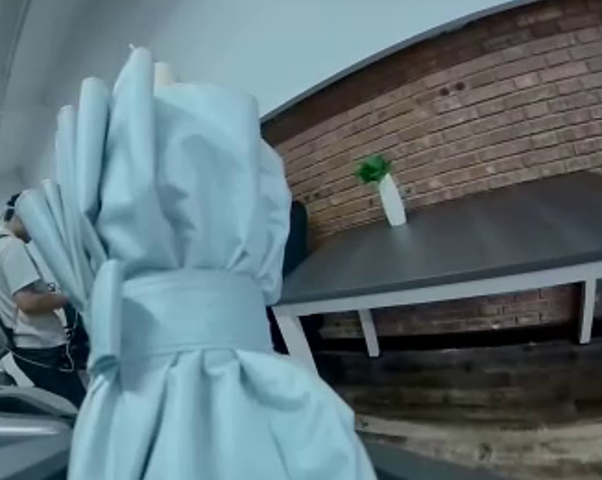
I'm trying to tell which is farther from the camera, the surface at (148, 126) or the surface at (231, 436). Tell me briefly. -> Probably the surface at (148, 126).
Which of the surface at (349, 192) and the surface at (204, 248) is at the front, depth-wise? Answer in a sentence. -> It's the surface at (204, 248).
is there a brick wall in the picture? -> yes, there's a brick wall behind the table.
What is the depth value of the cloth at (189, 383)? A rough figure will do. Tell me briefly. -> 68 mm from the camera.
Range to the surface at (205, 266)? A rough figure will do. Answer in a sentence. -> That's 94 mm.
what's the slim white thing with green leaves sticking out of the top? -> a vase with a plant
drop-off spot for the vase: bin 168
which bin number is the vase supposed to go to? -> bin 168
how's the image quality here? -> it's a bit soft and blurry, with a cool bluish tint.
